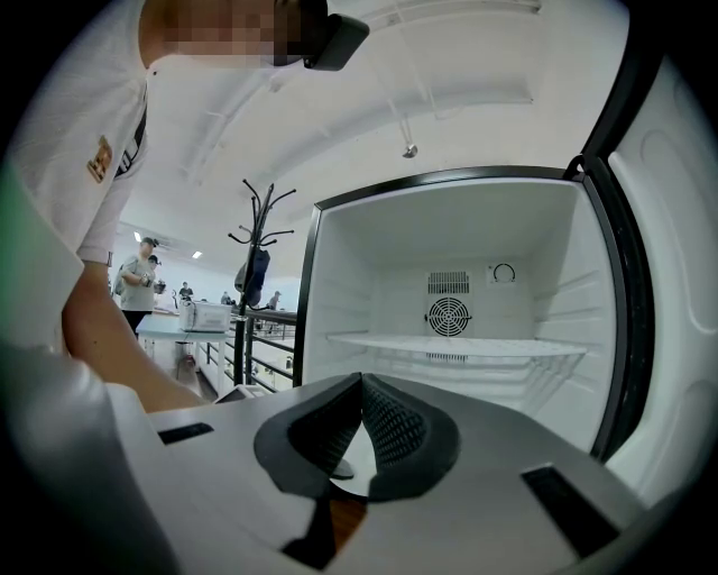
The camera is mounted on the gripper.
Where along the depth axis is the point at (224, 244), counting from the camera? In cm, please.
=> 458.4 centimetres
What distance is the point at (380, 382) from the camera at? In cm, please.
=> 9.3 centimetres
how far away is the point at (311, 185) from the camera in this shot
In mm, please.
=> 3565 millimetres
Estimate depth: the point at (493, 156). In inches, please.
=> 87.8 inches
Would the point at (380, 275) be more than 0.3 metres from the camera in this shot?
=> yes
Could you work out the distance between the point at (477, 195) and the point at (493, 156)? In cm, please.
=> 391.8 centimetres
